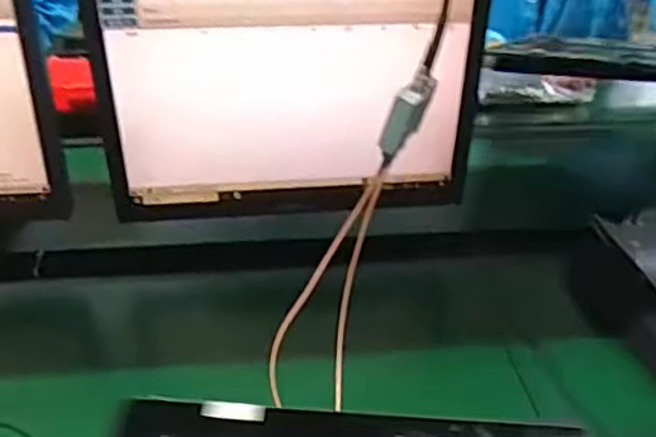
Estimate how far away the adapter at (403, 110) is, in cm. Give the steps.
Edge pixels: (424, 69), (383, 163)
Physical size ≈ 5.9 cm
Size in pixels = sqrt((424 - 383)^2 + (163 - 69)^2) = 103 px
Focal length ≈ 740 px
Distance = focal length * physical size / size in pixels = 740 * 5.9 / 103 = 42.4 cm
